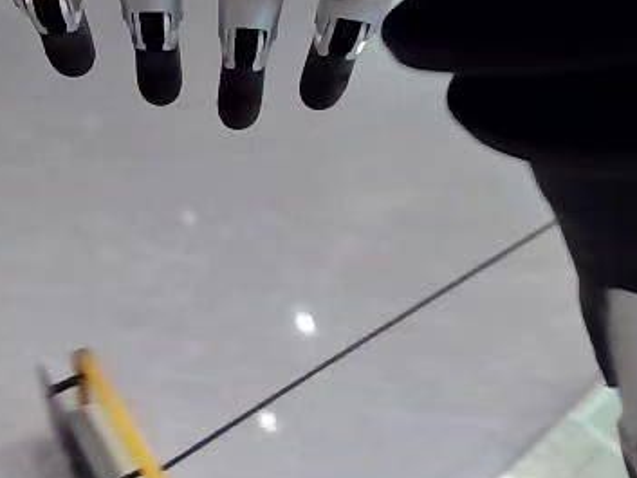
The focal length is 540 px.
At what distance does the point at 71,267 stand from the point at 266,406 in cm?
31.1

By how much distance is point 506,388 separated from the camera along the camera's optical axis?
0.712 metres

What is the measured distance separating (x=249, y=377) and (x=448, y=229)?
0.423m

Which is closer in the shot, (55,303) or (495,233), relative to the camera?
(55,303)

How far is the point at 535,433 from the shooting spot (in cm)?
67.5

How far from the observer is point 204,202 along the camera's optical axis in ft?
2.712

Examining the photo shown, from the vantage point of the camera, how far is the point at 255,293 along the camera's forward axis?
718 millimetres

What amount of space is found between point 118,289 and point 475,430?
45.6 cm

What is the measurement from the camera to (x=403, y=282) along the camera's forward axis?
0.787 meters

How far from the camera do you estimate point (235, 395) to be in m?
0.607

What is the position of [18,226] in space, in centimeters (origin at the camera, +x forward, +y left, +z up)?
(72.3, 42.0, 1.8)

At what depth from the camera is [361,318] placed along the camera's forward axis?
2.379ft

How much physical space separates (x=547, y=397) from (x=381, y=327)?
0.692 ft

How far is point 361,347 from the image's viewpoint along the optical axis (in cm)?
70.2

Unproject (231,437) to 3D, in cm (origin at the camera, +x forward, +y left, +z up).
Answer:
(57.8, 9.2, -20.3)

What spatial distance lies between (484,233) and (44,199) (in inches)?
26.90

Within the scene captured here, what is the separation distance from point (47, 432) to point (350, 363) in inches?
13.47

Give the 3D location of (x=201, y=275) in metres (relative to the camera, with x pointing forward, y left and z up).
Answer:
(0.723, 0.159, -0.046)

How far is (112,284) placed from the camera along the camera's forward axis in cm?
68.2
